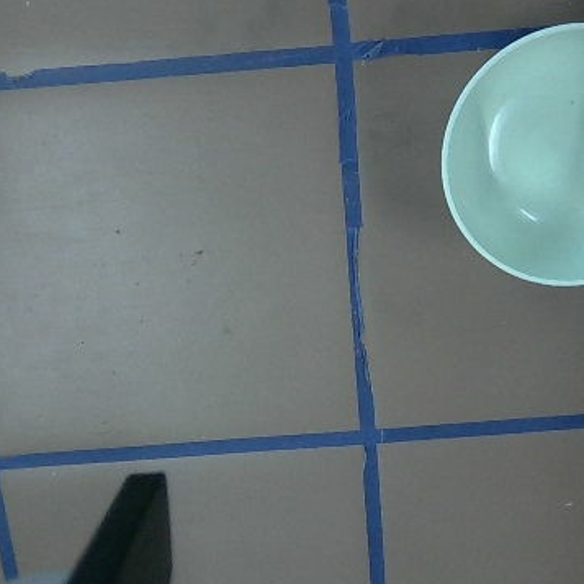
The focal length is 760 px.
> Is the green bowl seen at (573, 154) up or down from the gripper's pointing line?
Up
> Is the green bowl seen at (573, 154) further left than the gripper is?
No
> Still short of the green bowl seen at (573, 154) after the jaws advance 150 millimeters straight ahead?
Yes
